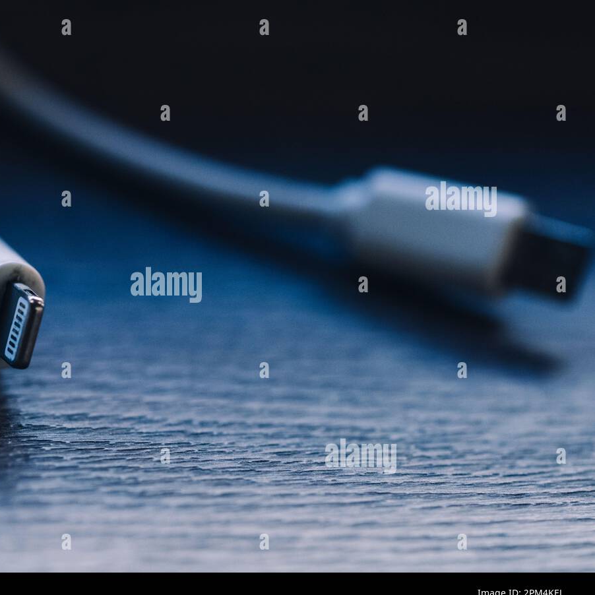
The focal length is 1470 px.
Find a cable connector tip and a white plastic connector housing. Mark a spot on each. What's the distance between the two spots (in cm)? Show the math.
Cable connector tip: at (18, 325), depth ≈ 11.6 cm
White plastic connector housing: at (431, 231), depth ≈ 15.5 cm
Gap in the image plane ≈ 4.1 cm
Depth gap = 15.5 - 11.6 = 3.9 cm
Straight-line distance = √(gap in the image plane² + depth gap²) = √(4.1² + 3.9²) = 5.7 cm
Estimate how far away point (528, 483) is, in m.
0.12
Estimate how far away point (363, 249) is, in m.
0.16
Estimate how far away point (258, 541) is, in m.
0.11
